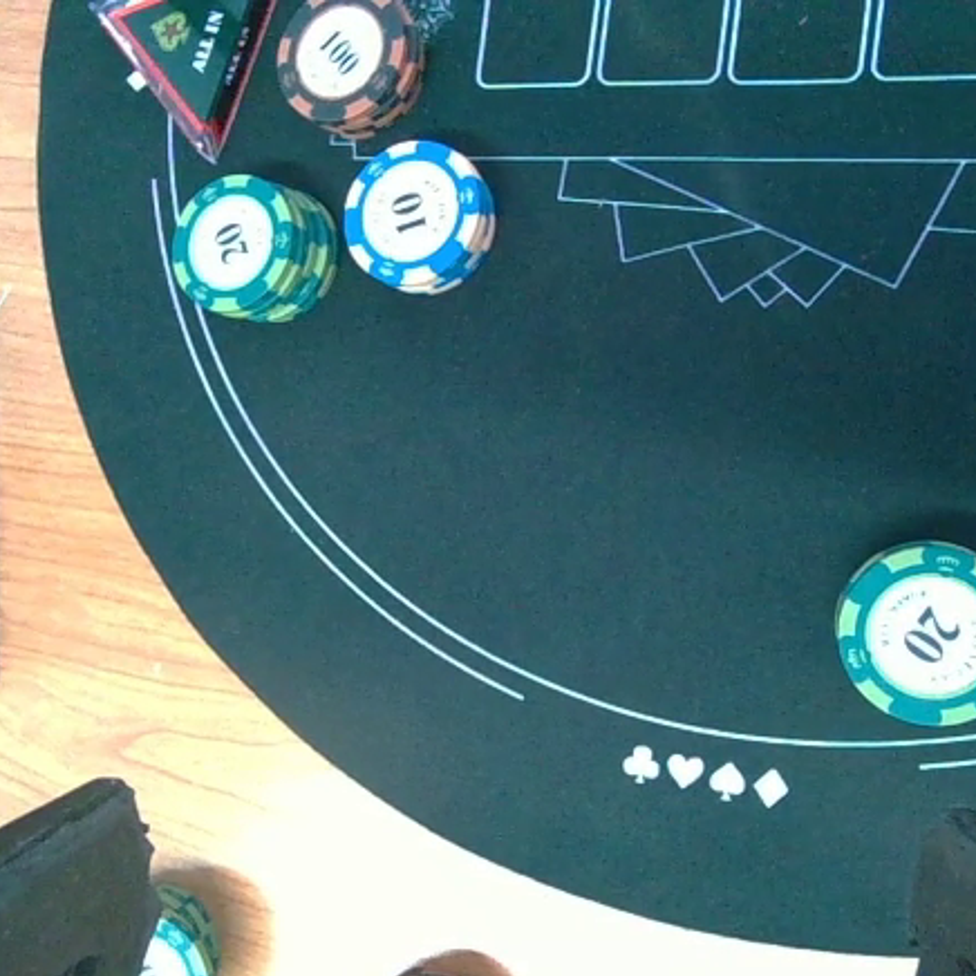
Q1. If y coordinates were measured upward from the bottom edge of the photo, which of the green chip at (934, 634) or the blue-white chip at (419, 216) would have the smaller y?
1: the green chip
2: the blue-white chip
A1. 1

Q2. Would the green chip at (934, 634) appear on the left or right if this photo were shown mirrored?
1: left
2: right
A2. 1

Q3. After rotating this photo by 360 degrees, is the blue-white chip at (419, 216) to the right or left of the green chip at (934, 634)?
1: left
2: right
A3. 1

